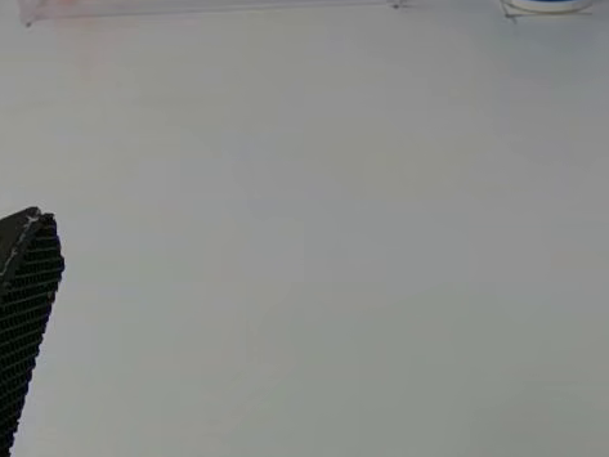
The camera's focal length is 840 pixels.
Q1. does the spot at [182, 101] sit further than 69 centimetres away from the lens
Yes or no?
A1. No

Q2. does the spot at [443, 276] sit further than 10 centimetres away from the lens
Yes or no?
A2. Yes

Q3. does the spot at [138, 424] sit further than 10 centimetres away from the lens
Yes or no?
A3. Yes

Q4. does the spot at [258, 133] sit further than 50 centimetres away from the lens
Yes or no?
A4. No

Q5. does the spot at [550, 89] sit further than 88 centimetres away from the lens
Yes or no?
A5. No

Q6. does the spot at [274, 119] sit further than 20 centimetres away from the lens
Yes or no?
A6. Yes

